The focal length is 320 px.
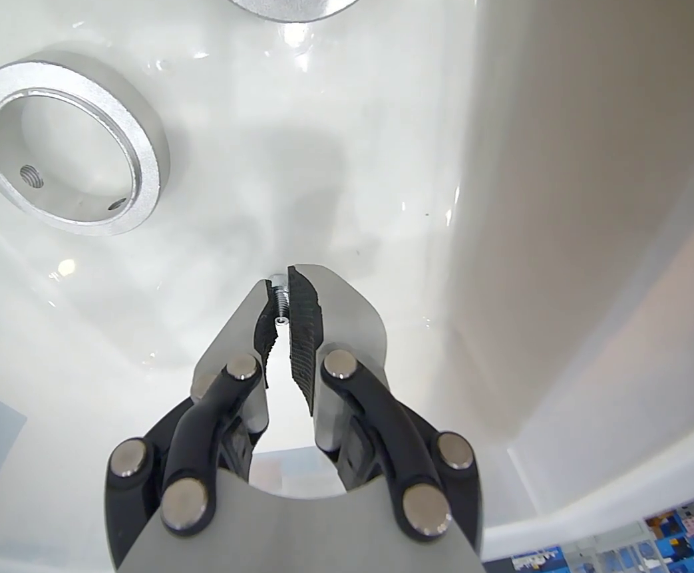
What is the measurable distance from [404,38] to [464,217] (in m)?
0.066

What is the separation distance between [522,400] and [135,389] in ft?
0.611

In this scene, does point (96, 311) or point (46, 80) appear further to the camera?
point (96, 311)

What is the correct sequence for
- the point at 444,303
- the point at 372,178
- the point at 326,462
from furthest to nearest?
the point at 444,303, the point at 326,462, the point at 372,178

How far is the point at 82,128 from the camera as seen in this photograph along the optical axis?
8.5 cm

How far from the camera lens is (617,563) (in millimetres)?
4322

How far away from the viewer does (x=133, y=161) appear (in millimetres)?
83

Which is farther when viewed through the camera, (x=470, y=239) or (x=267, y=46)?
(x=470, y=239)

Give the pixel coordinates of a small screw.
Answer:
(279, 297)

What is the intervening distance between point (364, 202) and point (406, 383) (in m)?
0.093

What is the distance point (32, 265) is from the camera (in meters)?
0.112

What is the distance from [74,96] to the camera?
2.76 inches

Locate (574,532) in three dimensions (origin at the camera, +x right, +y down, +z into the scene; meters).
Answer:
(0.075, 0.081, 0.105)

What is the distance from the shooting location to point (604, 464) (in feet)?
0.285

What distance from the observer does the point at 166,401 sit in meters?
0.165

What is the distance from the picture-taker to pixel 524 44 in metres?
0.081

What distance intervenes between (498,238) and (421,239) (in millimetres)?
33

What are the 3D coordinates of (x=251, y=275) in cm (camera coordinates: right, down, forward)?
(-4.3, -0.4, 13.7)
